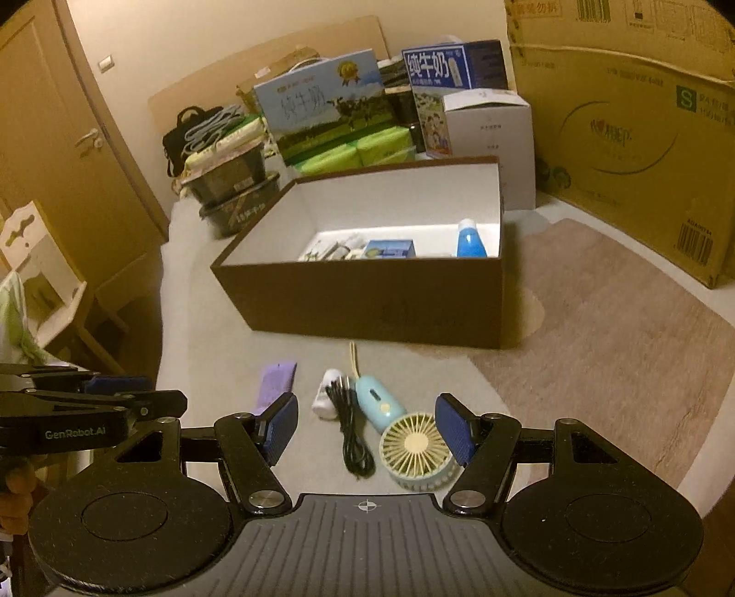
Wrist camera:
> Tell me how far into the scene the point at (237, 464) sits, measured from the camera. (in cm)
About 6.8 centimeters
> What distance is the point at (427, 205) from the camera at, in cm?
About 51.4 centimeters
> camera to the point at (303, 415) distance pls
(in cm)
About 35.6 centimeters
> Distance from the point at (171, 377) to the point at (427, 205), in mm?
About 481 millimeters
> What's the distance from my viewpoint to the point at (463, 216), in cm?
About 50.8 centimeters
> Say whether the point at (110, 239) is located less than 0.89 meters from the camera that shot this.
No
